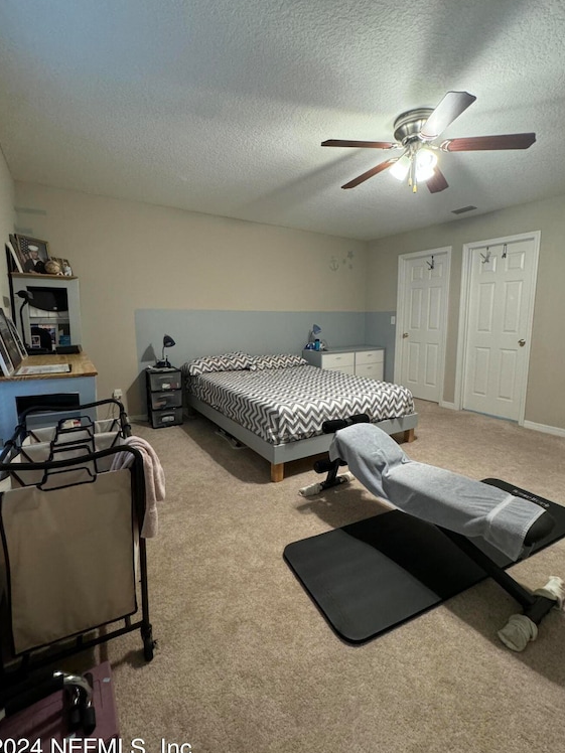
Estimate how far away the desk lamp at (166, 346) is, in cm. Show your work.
Edge pixels: (168, 335), (162, 367)
True size ~ 38.6 cm
Apparent size = sqrt((168 - 162)**2 + (367 - 335)**2) = 33 px
Focal length ~ 350 px
Depth = focal length * true size / apparent size = 350 * 38.6 / 33 = 409.4 cm
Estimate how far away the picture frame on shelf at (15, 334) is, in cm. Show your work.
Edge pixels: (6, 315), (25, 357)
True size ~ 34.4 cm
Apparent size = sqrt((25 - 6)**2 + (357 - 315)**2) = 46 px
Depth = focal length * true size / apparent size = 350 * 34.4 / 46 = 261.7 cm
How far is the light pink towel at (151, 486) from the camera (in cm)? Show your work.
Edge pixels: (121, 441), (158, 520)
True size ~ 30.8 cm
Apparent size = sqrt((158 - 121)**2 + (520 - 441)**2) = 87 px
Depth = focal length * true size / apparent size = 350 * 30.8 / 87 = 123.9 cm
